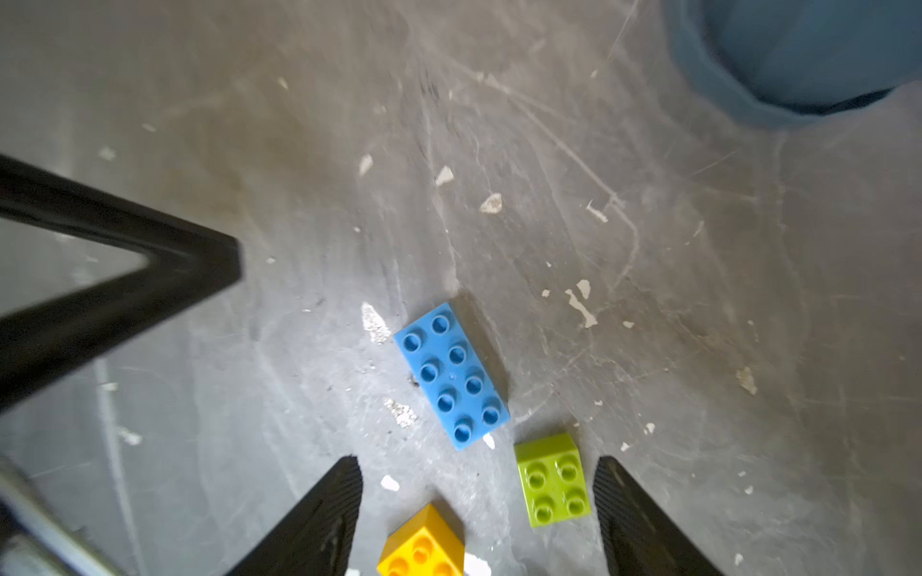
**Estimate from the photo: is the square lime-green brick at x=549, y=461 more than 10 cm from the gripper's fingertips in a straight line?**
no

**Is the lego at x=433, y=342 at most 4.3 cm off-axis relative to the gripper?**
yes

